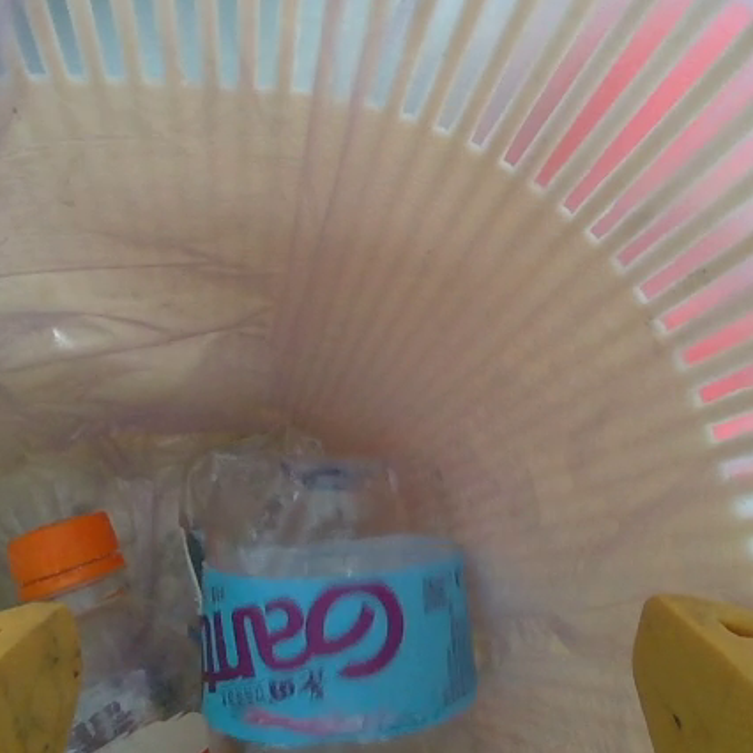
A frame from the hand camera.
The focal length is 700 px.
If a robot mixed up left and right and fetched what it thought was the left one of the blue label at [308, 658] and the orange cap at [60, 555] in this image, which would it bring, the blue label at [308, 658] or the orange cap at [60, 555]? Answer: The blue label
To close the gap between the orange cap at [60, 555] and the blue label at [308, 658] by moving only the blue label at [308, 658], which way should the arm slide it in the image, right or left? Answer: Left
